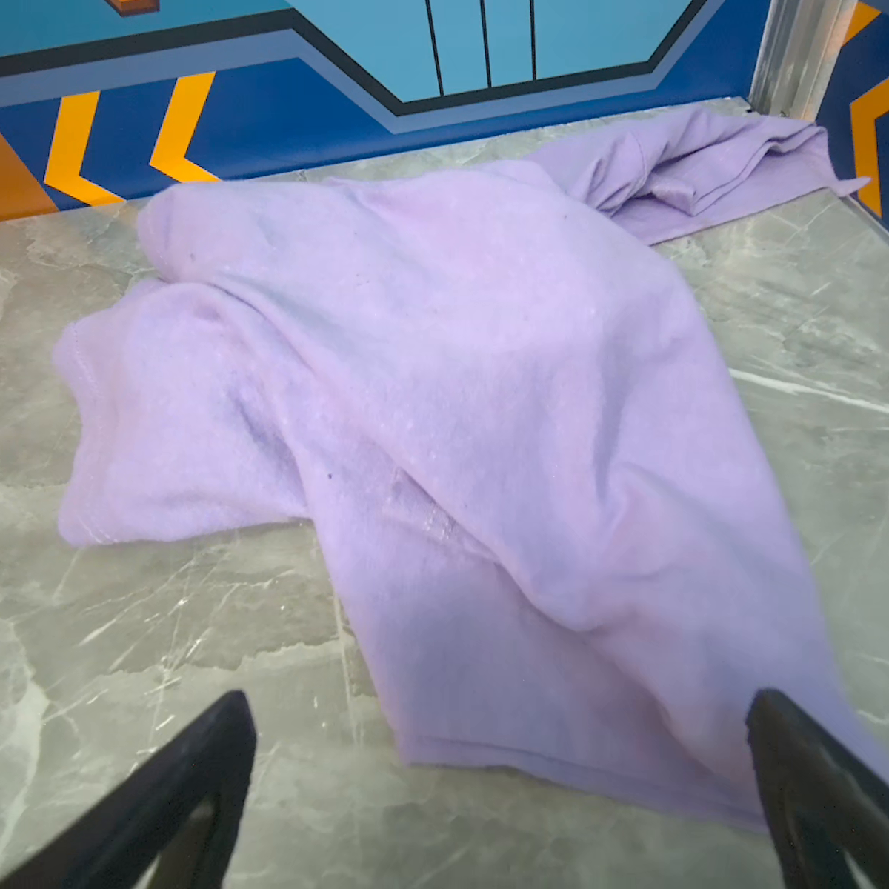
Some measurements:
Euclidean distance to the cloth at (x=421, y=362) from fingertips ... 10.6 centimeters
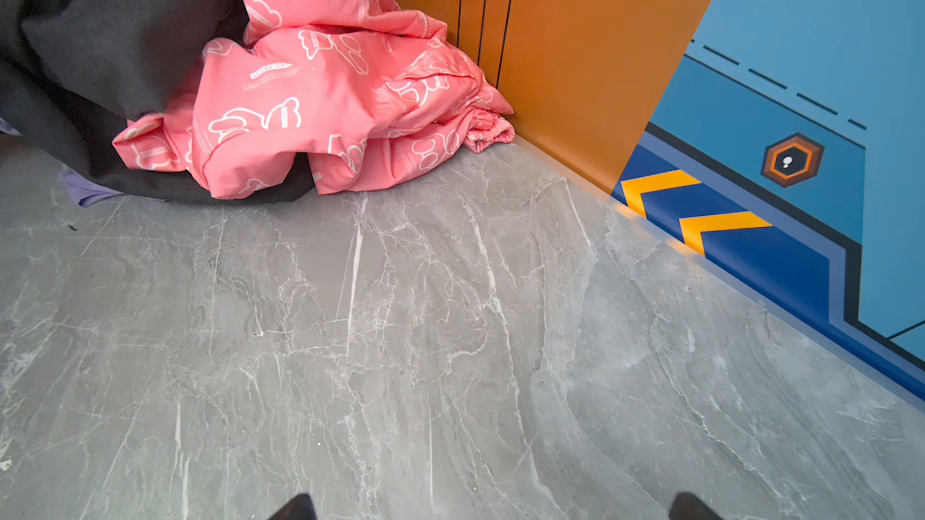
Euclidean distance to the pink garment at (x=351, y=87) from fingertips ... 35.3 centimeters
